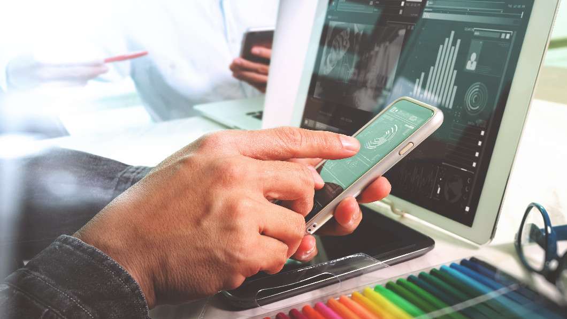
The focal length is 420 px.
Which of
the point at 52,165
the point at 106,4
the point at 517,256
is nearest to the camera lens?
the point at 517,256

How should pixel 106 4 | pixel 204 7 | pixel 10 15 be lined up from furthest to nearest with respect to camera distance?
pixel 204 7, pixel 106 4, pixel 10 15

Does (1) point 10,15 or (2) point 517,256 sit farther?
(1) point 10,15

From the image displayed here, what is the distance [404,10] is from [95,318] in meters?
0.45

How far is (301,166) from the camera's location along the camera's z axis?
1.12 feet

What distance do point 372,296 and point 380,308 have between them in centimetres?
2

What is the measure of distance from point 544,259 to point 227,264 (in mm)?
284

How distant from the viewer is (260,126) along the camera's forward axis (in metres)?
0.82

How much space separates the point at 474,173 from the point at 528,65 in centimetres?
12

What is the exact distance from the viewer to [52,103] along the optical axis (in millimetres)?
970

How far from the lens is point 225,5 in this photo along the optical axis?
1344 mm

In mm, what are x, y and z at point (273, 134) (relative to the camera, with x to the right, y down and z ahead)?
(-8, -20, 341)

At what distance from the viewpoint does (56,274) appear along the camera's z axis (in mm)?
286

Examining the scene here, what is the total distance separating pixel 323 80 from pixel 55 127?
62cm

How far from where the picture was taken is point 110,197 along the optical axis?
51 centimetres

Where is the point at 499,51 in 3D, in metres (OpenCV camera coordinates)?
(0.22, -0.11, 0.42)

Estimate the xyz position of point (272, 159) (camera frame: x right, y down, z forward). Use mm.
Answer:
(-9, 0, 344)

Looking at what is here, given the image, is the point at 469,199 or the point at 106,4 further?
the point at 106,4

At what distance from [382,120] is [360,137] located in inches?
1.1

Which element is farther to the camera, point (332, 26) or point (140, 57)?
point (140, 57)

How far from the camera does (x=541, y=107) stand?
17.8 inches

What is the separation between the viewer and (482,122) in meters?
0.43

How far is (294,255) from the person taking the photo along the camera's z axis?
393mm
